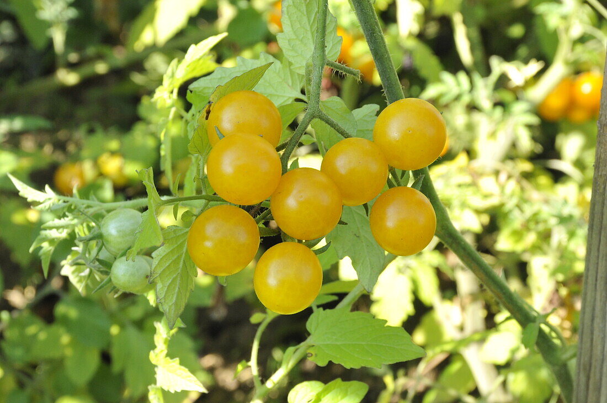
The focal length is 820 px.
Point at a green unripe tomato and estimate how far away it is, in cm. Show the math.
Location: (120, 230)
Endpoints: (108, 251), (131, 208)
Apparent size = √((131 - 108)² + (251 - 208)²) = 49 px
Physical size ≈ 1.7 cm
Depth = focal length · physical size / apparent size = 820 · 1.7 / 49 = 28.4 cm
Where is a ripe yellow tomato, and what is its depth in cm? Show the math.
Location: (410, 133)
Endpoints: (379, 113), (440, 153)
Apparent size = √((440 - 379)² + (153 - 113)²) = 73 px
Physical size ≈ 2.4 cm
Depth = focal length · physical size / apparent size = 820 · 2.4 / 73 = 27.0 cm
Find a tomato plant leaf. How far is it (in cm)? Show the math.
Location: (357, 340)
Endpoints: (308, 330), (424, 351)
Apparent size = √((424 - 308)² + (351 - 330)²) = 118 px
Physical size ≈ 4.7 cm
Depth = focal length · physical size / apparent size = 820 · 4.7 / 118 = 32.7 cm
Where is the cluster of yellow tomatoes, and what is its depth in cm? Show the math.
Location: (308, 193)
Endpoints: (191, 227), (442, 149)
Apparent size = √((442 - 191)² + (227 - 149)²) = 263 px
Physical size ≈ 8.6 cm
Depth = focal length · physical size / apparent size = 820 · 8.6 / 263 = 26.8 cm
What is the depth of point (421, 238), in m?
0.278
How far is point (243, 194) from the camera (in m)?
0.257
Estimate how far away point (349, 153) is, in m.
0.267
